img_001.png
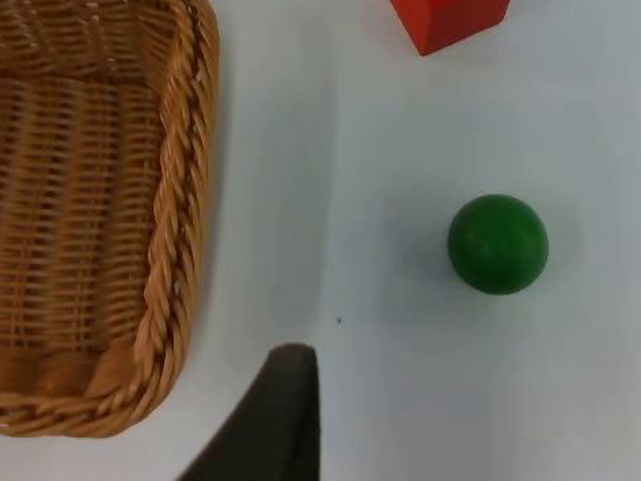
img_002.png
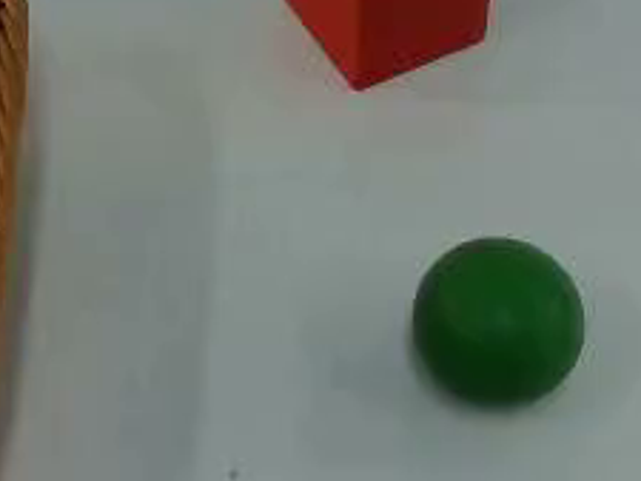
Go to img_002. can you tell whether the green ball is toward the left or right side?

Right.

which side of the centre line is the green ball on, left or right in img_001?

Right.

